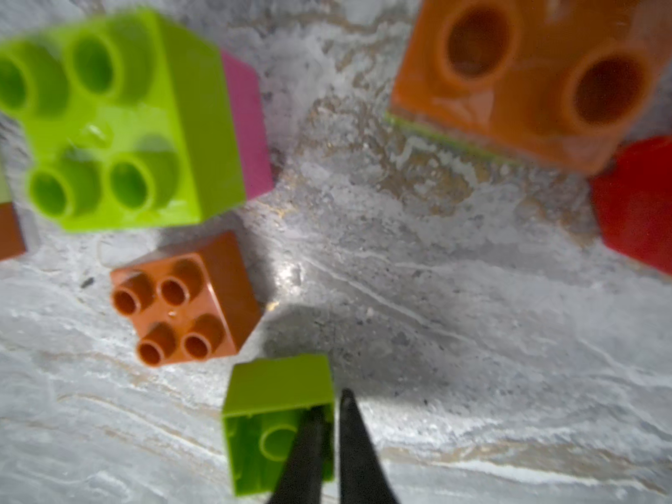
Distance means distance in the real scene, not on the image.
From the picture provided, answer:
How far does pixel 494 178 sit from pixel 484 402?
72mm

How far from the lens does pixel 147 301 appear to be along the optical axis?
0.08 metres

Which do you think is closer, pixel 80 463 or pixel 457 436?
pixel 457 436

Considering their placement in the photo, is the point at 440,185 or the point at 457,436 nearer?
the point at 440,185

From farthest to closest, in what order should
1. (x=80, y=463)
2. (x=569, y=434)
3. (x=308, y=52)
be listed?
(x=80, y=463) > (x=569, y=434) > (x=308, y=52)

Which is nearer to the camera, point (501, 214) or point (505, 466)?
point (501, 214)

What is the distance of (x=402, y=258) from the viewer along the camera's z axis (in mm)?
87

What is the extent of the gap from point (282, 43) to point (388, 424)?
122 mm

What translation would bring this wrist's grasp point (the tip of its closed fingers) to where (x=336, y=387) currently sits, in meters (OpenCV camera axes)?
(-0.001, -0.002, 0.009)

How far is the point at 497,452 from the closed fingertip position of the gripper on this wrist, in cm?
6.3

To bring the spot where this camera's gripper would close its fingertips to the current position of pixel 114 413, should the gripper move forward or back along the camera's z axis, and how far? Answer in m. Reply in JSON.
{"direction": "forward", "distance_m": 0.029}

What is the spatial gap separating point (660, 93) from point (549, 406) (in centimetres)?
9.0

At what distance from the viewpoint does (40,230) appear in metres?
0.10

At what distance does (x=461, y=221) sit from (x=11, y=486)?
255 millimetres

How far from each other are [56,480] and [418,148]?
224 mm

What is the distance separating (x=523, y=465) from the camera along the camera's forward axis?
0.348ft

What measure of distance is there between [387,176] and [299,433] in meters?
0.07

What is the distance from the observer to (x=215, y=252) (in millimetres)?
82

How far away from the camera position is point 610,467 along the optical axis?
0.332ft

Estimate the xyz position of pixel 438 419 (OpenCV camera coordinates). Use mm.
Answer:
(38, 57, 104)

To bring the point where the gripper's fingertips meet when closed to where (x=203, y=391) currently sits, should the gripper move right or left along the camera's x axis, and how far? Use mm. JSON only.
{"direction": "left", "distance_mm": 54}

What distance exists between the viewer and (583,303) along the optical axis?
84 millimetres

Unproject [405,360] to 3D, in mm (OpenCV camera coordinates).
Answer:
(24, 35, 98)

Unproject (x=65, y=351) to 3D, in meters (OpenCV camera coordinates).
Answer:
(-0.111, 0.038, 0.117)

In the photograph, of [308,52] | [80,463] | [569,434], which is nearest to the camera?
[308,52]

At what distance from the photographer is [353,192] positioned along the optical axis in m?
0.08

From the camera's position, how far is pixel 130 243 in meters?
0.10
